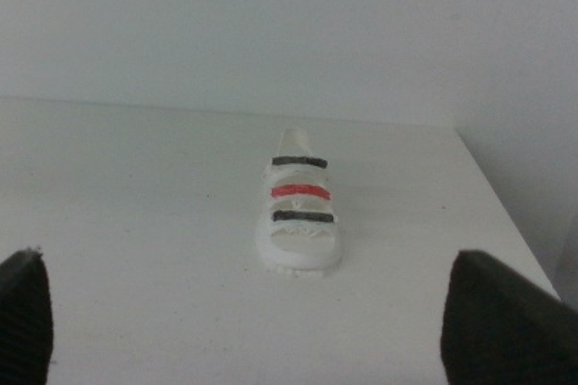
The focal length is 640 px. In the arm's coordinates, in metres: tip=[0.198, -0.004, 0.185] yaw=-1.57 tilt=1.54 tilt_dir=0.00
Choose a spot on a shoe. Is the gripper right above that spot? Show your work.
Shoe: pixel (301, 213)
Going straight down, the gripper lands: below the picture
Offset right in the picture ≈ 0.055 m
Offset up in the picture ≈ 0.272 m
Picture right, in the arm's axes = (cos(yaw), sin(yaw)) = (cos(-1.57), sin(-1.57)) = (0.001, -1.000)
Picture up, in the arm's axes = (-sin(yaw), cos(yaw)) = (1.000, 0.001)
Move = offset right × picture right + offset up × picture up = 0.055 × (0.001, -1.000) + 0.272 × (1.000, 0.001) = (0.272, -0.055) m
Target = tip + move = (0.198, -0.004) + (0.272, -0.055) = (0.470, -0.059) m
Length of the move = √(0.272² + (-0.055)²) = 0.278 m
Lined up (within 0.02 m)? 0.278 ≥ 0.02, so no
